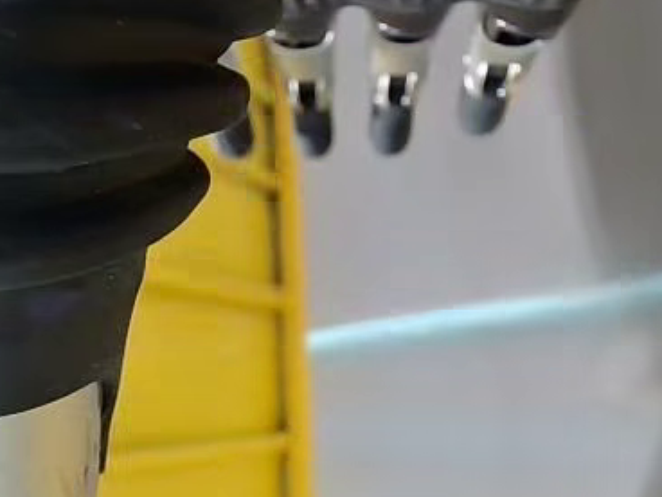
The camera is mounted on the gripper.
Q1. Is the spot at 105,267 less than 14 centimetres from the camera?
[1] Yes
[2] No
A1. [1] Yes

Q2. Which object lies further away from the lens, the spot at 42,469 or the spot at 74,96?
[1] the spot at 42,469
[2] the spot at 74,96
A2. [1] the spot at 42,469

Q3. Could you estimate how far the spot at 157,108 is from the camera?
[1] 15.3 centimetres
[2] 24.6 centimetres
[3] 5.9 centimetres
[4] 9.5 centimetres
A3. [3] 5.9 centimetres

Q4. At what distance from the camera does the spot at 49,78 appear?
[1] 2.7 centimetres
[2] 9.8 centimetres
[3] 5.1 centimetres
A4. [3] 5.1 centimetres

